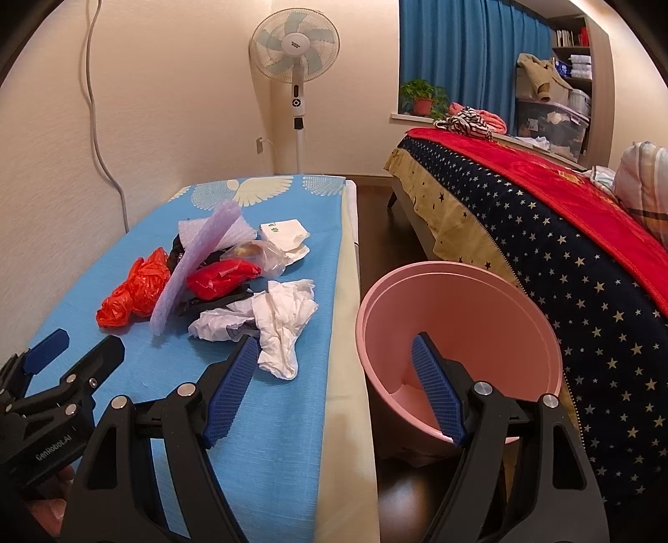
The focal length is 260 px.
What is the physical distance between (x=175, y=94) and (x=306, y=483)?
832 mm

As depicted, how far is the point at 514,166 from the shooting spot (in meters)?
0.38

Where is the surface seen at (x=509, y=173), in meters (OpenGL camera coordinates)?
(0.299, 0.171, -0.337)

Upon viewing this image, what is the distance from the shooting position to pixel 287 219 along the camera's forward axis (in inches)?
16.99

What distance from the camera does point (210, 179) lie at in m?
0.79

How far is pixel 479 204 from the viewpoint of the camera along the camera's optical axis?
40.6cm

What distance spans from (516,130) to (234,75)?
2421 millimetres

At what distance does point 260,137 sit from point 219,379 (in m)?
1.44

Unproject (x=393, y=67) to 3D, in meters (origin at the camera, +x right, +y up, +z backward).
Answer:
(0.357, 1.244, -1.142)

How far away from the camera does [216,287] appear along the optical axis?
214 mm

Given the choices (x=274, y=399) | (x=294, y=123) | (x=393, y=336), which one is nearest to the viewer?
(x=274, y=399)

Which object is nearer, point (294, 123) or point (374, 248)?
point (374, 248)

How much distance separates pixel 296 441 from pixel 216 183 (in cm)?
63.8

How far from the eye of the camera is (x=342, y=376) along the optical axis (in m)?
0.19

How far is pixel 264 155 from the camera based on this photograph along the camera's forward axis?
133.7cm

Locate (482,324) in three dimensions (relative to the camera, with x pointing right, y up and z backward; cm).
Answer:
(22.3, -7.4, -33.4)

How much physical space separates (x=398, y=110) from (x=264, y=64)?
855mm

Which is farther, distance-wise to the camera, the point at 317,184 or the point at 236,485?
the point at 317,184

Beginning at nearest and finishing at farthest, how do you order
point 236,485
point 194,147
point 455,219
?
point 236,485
point 455,219
point 194,147

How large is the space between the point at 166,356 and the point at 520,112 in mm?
2822

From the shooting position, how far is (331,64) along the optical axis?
969 mm

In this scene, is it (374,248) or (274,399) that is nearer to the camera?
(274,399)

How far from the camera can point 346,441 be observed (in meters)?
0.15
